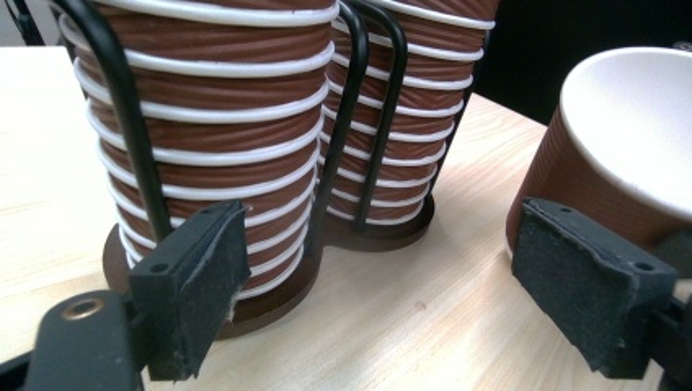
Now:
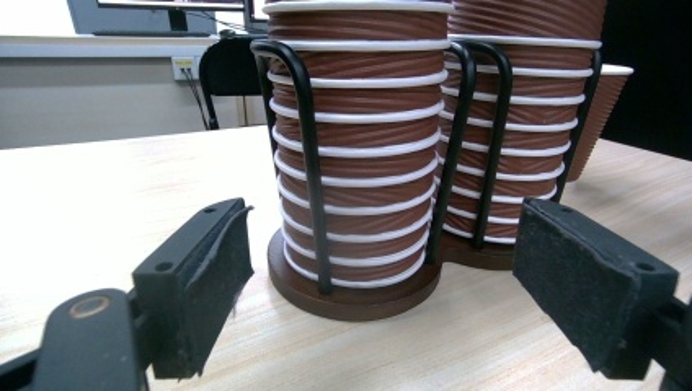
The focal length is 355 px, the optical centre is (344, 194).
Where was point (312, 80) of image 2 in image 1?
[132, 56]
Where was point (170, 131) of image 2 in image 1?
out of view
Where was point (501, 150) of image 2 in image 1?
[389, 134]
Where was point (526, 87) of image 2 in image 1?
[420, 67]
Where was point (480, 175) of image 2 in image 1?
[365, 158]
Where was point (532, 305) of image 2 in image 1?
[407, 291]
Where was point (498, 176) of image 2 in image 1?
[384, 161]
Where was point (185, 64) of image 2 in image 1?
out of view
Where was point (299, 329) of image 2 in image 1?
hidden
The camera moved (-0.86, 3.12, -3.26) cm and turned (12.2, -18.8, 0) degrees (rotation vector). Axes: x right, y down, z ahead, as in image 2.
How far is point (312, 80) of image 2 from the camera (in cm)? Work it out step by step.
Match in image 1: (132, 56)
Lens distortion: small
Corrected for the turn = (132, 56) rotated by (-12.2, 18.8, 0) degrees = (275, 149)
Shift in y = 149 - 80 = 69 px
Pixels from centre = 149 - 194 = -45 px
Depth = (focal length * move down - pixels from centre * move ahead) / shift = (355 * 3.12 - (-45) * (-3.26)) / 69 = (1107.6 - 146.7) / 69 = 960.9 / 69 = 13.9 cm
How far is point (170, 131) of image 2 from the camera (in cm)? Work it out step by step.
Match in image 1: out of view, so can't triangulate
Depth ≈ 143.6 cm
